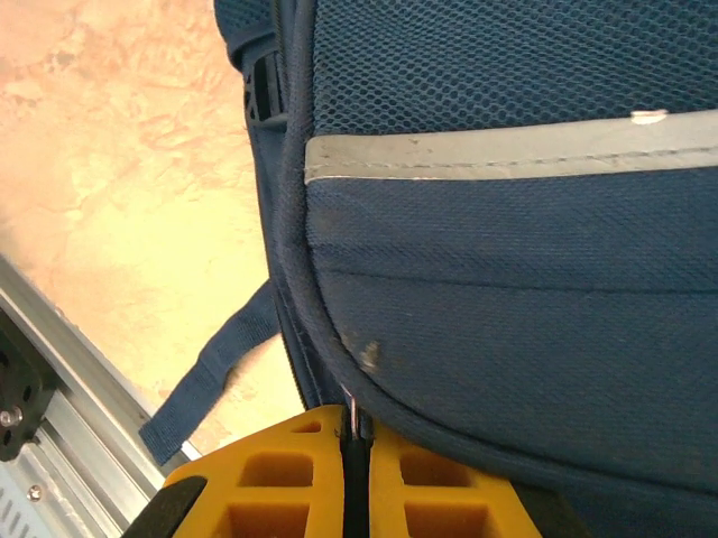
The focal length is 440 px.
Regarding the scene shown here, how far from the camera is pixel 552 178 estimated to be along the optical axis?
0.07 metres

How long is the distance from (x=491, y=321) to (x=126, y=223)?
0.821 ft

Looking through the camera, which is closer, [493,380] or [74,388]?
[493,380]

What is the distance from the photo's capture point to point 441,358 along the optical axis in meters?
0.07

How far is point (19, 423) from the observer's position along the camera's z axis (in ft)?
0.91

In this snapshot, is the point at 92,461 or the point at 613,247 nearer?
the point at 613,247

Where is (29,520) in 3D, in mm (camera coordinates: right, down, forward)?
(-212, 162, 279)

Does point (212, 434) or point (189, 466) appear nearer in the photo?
point (189, 466)

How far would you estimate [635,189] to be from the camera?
0.07 meters

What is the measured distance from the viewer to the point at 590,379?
6.7 centimetres

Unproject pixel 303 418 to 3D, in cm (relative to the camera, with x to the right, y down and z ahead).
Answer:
(-1.1, 2.9, 8.3)

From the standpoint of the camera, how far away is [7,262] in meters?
0.31

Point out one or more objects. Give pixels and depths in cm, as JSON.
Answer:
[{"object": "backpack", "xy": [505, 314], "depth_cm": 7.2}]

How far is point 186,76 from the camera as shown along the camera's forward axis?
24.7 centimetres

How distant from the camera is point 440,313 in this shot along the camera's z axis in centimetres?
7.6

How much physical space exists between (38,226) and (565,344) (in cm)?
34.2

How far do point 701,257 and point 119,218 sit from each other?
0.28m

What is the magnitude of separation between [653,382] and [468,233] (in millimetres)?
36
